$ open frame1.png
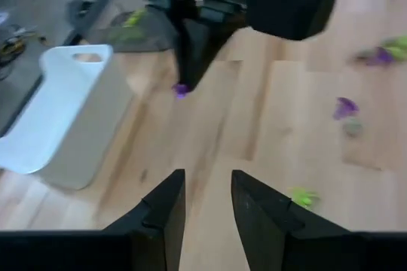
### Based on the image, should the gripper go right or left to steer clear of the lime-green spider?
left

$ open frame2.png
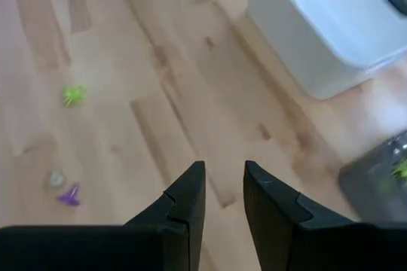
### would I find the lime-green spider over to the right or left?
left

